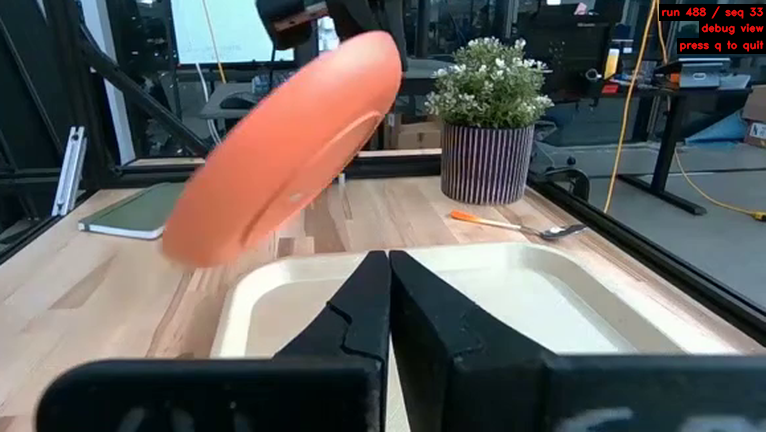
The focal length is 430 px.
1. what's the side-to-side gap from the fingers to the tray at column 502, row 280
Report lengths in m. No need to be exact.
right by 0.16 m
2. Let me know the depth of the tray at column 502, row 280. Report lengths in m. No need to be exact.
about 0.47 m
